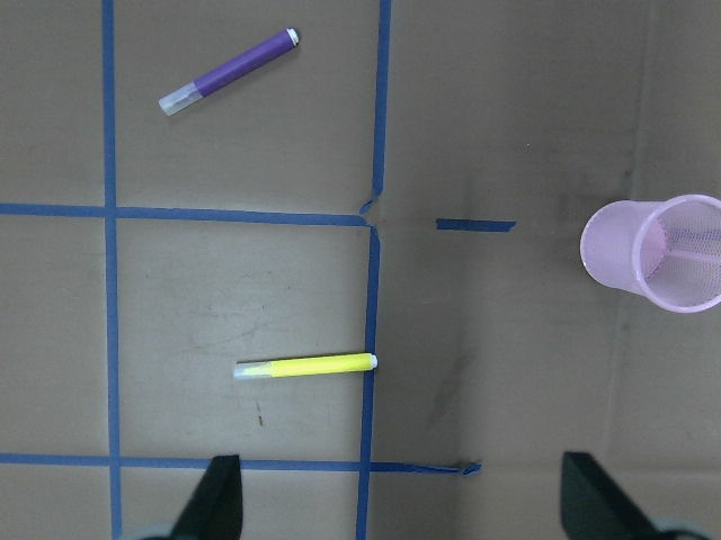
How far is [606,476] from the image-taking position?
129 millimetres

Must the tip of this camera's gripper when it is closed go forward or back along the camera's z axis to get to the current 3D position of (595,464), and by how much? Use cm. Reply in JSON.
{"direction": "back", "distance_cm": 2.4}

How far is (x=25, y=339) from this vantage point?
19.00 inches

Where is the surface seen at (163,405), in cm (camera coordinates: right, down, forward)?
(-19.1, 13.0, 49.5)

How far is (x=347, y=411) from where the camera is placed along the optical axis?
1.647 ft

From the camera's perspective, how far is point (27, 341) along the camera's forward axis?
483mm

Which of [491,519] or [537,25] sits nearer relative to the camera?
[537,25]

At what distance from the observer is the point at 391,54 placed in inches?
18.24

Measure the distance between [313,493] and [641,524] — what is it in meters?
0.447

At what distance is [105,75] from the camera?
1.499 feet

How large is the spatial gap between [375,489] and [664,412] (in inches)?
11.61

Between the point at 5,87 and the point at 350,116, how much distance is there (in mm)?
305

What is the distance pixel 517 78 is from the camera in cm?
46.9

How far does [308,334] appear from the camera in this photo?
49.2cm

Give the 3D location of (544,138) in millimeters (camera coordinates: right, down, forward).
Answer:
(164, -120, 477)

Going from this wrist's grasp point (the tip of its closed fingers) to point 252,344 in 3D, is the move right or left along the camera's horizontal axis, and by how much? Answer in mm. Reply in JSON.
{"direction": "left", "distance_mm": 118}

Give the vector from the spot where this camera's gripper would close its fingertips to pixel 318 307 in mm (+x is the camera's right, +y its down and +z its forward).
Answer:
(-56, -23, 328)

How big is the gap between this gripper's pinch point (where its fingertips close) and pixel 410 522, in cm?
40.8

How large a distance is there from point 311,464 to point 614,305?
1.081 ft

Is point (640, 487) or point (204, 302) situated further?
point (640, 487)

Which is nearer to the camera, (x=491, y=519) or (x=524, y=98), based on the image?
(x=524, y=98)

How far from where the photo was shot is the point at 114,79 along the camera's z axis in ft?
1.502

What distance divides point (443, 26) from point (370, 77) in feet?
0.257

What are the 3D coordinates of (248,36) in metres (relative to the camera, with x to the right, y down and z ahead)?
(-0.103, -0.205, 0.458)

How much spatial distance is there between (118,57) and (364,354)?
0.344 meters
